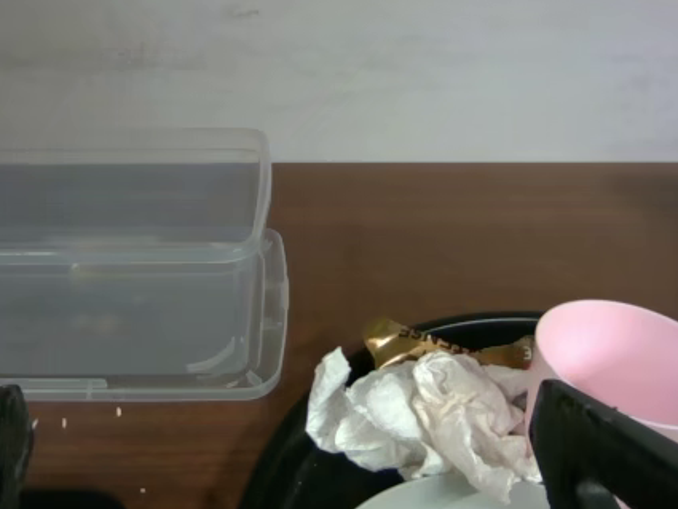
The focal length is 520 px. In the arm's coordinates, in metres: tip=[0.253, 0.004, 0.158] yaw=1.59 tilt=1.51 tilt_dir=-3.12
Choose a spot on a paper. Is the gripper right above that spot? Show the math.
Paper: at (428, 418)
Where the gripper would land: below the picture
Gap right in the picture ~ 0.071 m
Gap up in the picture ~ 0.108 m
Picture right, in the arm's axes = (cos(yaw), sin(yaw)) = (cos(1.59), sin(1.59)) = (-0.019, 1.000)
Picture up, in the arm's axes = (-sin(yaw), cos(yaw)) = (-1.000, -0.019)
Move = gap right * picture right + gap up * picture up = 0.071 * (-0.019, 1.000) + 0.108 * (-1.000, -0.019) = (-0.109, 0.069) m
New position = tip + move = (0.253, 0.004) + (-0.109, 0.069) = (0.144, 0.073) m
Length of the move = sqrt((-0.109)**2 + 0.069**2) = 0.129 m
Lined up (within 0.02 m)? 0.129 >= 0.02, so no
